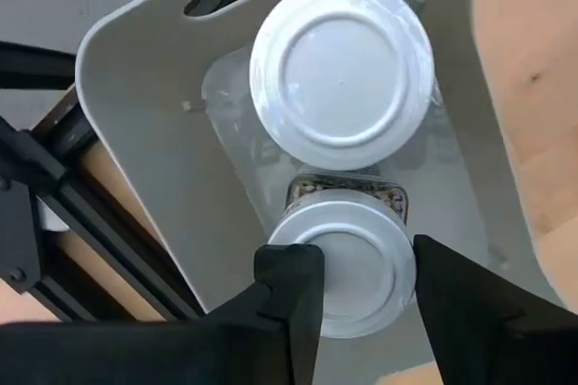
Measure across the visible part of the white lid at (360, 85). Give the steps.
Actual size ≈ 4.1 cm
Edges: (251, 85), (432, 85)
Size in the image = 432 - 251 = 181 px
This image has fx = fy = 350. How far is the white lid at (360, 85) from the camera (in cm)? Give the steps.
Depth = focal length * actual size / size in the image = 350 * 4.1 / 181 = 7.9 cm
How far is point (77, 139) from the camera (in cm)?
17.5
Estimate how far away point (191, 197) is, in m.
0.148
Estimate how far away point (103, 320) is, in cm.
21.3
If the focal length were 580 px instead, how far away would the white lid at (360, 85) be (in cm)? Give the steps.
Depth = focal length * actual size / size in the image = 580 * 4.1 / 181 = 13.1 cm
